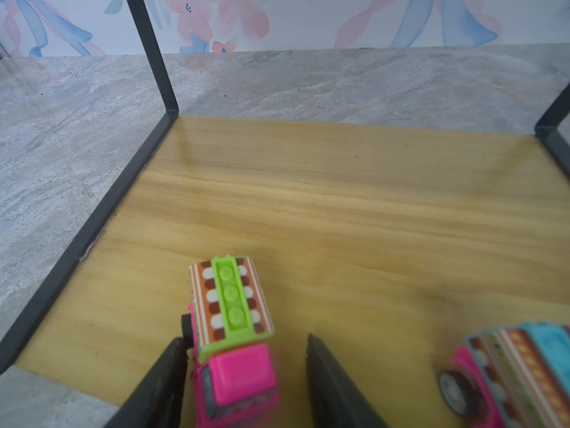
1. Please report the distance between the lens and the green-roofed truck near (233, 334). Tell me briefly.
Estimated at 71 mm.
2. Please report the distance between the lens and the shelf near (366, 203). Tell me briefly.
Estimated at 155 mm.
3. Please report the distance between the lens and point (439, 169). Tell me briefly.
Estimated at 175 mm.
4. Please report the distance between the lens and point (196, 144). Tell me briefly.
Estimated at 188 mm.
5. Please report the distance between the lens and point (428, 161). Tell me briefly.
Estimated at 179 mm.
